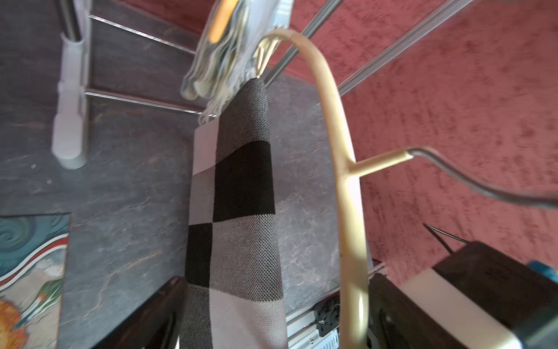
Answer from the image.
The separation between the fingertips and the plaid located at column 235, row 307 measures 140 mm.
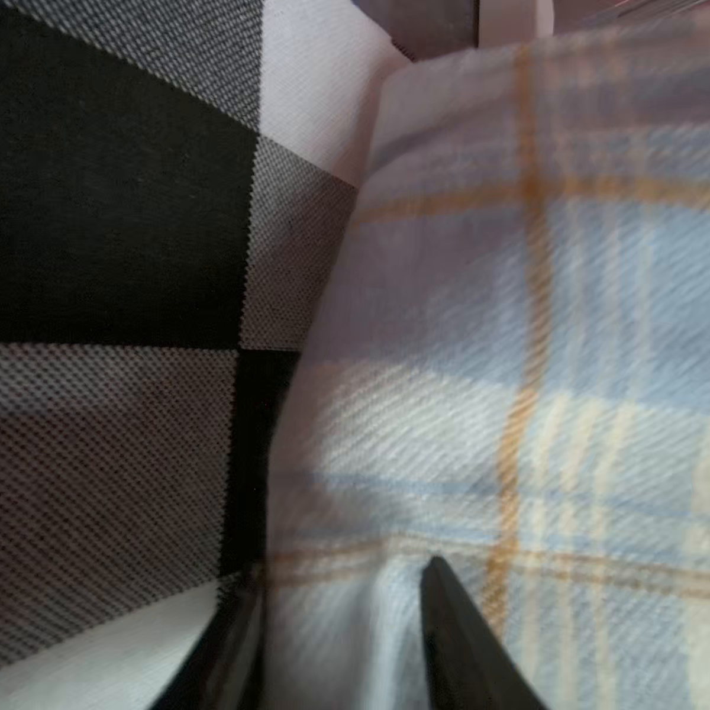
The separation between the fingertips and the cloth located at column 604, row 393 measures 73 mm.
